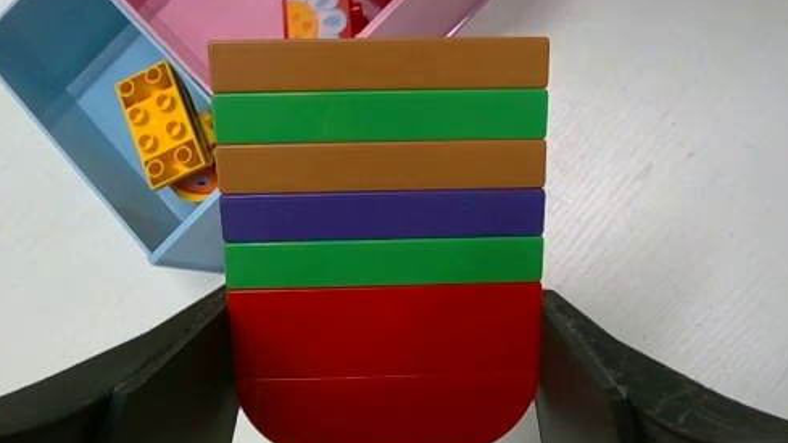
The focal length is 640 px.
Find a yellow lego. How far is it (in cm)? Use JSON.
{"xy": [157, 108], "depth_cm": 32.7}
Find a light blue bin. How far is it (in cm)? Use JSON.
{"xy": [63, 44], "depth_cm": 37.3}
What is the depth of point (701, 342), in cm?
32.0
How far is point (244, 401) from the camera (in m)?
0.13
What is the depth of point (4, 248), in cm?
39.7
